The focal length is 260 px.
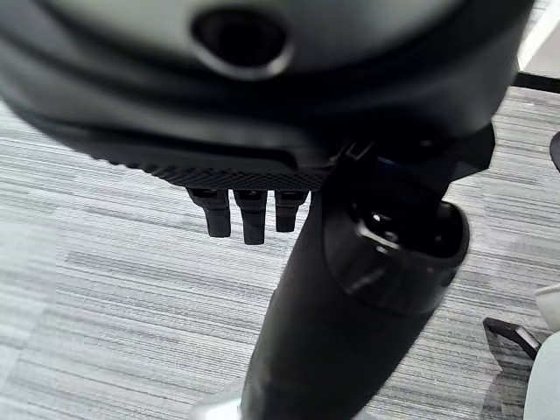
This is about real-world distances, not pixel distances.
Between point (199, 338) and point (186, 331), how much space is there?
0.102ft

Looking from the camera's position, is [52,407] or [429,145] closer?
[429,145]

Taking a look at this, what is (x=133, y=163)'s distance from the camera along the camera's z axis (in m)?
0.066

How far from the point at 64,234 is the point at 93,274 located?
0.145 m

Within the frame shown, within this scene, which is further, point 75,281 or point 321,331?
point 75,281

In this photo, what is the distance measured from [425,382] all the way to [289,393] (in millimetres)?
524

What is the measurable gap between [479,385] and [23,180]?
1.187m

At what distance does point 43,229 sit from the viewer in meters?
0.665

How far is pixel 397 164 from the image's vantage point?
0.065 meters

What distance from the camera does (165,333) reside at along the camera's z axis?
21.96 inches

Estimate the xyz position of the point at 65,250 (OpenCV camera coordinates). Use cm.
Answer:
(-55.0, 7.4, 64.1)

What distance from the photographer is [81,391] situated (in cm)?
52.5

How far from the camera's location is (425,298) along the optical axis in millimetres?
69

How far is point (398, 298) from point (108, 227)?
75.7 centimetres

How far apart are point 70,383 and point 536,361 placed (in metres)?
0.849

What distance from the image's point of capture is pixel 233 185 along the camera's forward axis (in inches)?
3.29

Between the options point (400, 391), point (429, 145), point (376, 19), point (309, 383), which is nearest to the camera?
point (376, 19)

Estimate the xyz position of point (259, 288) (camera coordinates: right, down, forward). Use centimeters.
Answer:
(-7.2, 14.9, 57.8)

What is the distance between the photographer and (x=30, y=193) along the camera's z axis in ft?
2.313

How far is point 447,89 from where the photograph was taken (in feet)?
0.174

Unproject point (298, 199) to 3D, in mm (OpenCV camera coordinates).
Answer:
(3, -10, 137)

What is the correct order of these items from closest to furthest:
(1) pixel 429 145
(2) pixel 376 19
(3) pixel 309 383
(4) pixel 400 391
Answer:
1. (2) pixel 376 19
2. (1) pixel 429 145
3. (3) pixel 309 383
4. (4) pixel 400 391

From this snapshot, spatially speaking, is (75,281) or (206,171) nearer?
(206,171)
